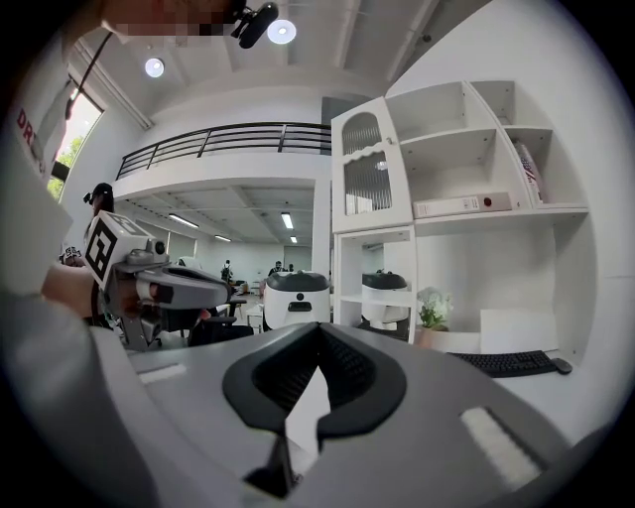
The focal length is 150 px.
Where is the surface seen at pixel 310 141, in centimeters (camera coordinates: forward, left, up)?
(220.1, 15.4, 186.8)

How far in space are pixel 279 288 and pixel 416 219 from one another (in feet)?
3.033

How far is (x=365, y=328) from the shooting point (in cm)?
56.4

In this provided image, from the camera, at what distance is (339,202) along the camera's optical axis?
1.903 ft

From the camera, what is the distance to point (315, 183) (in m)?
2.041

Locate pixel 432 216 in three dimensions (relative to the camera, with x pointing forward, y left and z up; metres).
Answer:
(0.386, -0.342, 0.106)

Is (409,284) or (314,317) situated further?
(409,284)

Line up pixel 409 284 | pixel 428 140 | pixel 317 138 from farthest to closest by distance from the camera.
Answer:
pixel 317 138
pixel 409 284
pixel 428 140

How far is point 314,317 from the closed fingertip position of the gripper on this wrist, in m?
1.026

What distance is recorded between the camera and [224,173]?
185.6 centimetres

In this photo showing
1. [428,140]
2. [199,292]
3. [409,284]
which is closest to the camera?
[199,292]

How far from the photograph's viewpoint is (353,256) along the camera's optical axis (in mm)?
658

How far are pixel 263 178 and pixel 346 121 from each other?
166.7 cm

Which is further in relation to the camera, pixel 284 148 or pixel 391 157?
pixel 284 148

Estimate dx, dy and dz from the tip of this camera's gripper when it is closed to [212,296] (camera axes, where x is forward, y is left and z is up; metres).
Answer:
(0.029, 0.105, 0.006)

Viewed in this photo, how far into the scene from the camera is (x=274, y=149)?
7.016ft

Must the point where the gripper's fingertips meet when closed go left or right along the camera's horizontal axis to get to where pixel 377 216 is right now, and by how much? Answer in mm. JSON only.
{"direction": "right", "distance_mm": 205}

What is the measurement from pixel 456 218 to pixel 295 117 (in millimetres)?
3272

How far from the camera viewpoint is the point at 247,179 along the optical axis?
1933 mm

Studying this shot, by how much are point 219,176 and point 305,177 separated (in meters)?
1.288

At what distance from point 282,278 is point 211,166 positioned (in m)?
2.209

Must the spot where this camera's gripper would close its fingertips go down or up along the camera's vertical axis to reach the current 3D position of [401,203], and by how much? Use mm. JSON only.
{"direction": "up", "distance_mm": 206}

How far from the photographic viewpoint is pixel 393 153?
45.6cm

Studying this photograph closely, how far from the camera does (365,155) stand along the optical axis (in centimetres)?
52.4

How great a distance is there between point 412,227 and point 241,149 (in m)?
2.866

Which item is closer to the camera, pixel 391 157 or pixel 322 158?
pixel 391 157

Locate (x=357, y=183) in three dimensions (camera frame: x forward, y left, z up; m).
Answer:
(0.548, -0.151, 0.269)
